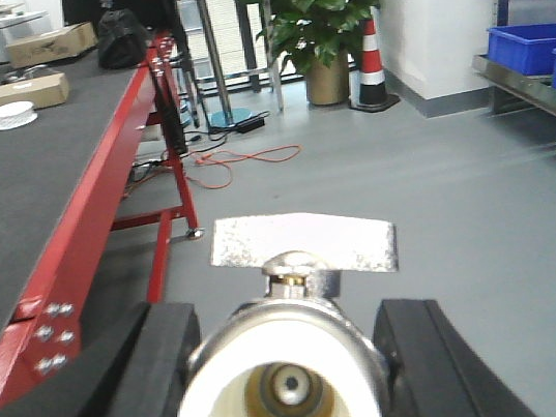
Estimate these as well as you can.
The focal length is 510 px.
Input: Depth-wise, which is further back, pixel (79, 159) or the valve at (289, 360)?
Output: pixel (79, 159)
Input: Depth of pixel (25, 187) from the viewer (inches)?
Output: That's 39.6 inches.
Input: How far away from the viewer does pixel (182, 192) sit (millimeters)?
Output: I'd estimate 2087 millimeters.
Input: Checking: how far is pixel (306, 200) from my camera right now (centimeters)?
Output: The depth is 233.5 centimeters.
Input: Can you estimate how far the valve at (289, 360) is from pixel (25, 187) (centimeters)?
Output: ~103.5 centimeters
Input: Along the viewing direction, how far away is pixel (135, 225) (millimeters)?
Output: I'd estimate 2146 millimeters.
